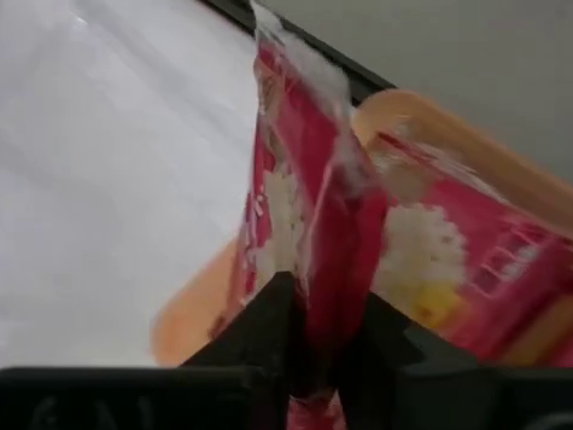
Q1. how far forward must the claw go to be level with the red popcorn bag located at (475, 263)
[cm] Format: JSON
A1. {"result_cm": 5.1}

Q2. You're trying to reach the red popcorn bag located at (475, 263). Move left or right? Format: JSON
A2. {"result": "right"}

